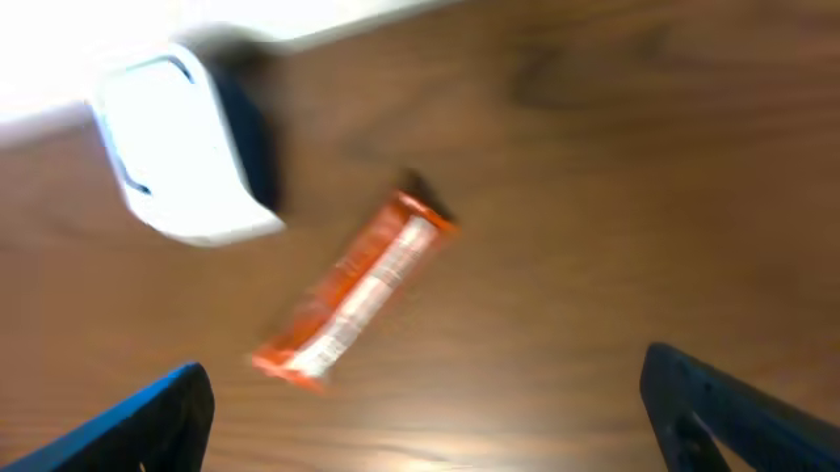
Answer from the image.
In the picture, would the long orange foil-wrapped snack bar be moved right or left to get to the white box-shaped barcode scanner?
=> left
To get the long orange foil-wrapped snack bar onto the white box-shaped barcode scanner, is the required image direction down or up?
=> up
